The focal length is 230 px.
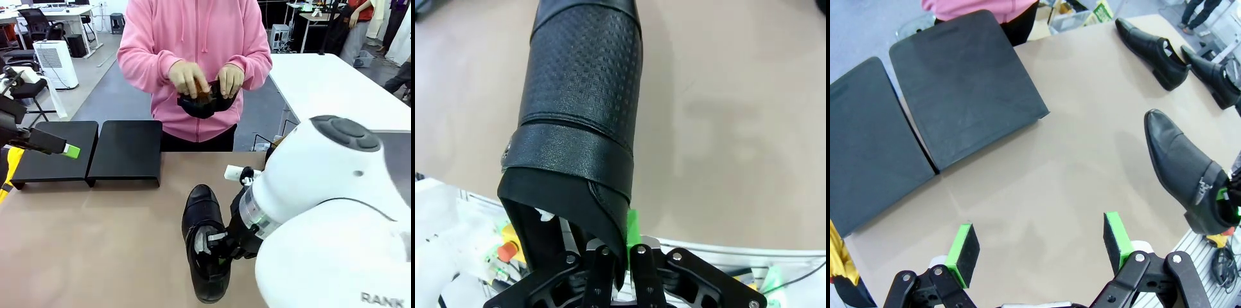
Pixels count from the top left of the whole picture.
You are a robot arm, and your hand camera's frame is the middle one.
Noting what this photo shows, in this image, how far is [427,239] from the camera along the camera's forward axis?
377 mm

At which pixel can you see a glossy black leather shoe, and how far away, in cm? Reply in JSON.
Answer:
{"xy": [582, 96], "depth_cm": 9.9}

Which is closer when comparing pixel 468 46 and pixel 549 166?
pixel 549 166

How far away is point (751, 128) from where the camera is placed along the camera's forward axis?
225mm

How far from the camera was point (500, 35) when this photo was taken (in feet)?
0.943

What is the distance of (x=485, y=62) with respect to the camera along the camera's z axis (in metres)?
0.303

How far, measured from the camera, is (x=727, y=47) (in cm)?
21.6

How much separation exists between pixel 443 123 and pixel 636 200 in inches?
15.20

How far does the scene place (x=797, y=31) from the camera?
0.184 m

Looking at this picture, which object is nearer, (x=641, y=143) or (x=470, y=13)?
(x=641, y=143)

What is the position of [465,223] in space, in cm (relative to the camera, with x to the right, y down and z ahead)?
(-40.1, 16.6, 49.3)

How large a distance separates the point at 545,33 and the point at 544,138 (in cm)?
6.2

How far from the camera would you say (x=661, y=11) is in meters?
0.226

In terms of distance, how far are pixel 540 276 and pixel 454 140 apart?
0.390 metres

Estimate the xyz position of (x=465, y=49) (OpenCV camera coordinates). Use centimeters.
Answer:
(-27.1, -19.1, 31.1)

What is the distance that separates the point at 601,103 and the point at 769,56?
0.220 meters

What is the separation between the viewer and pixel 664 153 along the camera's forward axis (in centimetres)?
25.8

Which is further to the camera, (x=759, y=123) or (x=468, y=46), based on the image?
(x=468, y=46)
